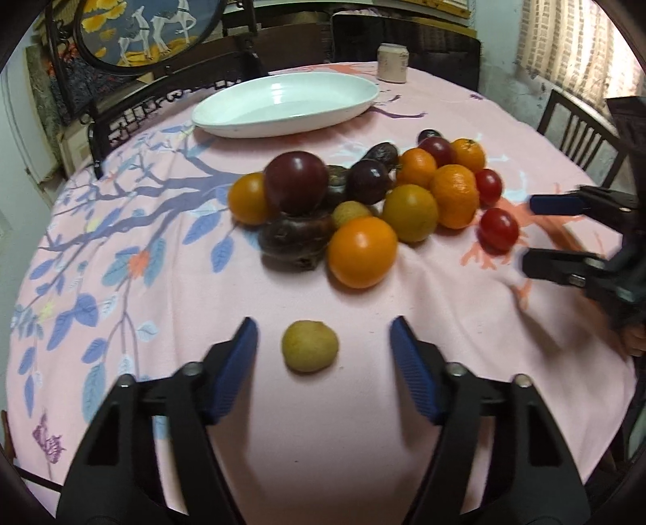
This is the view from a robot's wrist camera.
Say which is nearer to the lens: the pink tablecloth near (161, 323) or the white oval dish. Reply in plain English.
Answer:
Looks like the pink tablecloth.
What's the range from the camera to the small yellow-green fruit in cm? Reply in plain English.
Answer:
Estimated at 10.3 centimeters.
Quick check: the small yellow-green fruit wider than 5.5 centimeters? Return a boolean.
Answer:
False
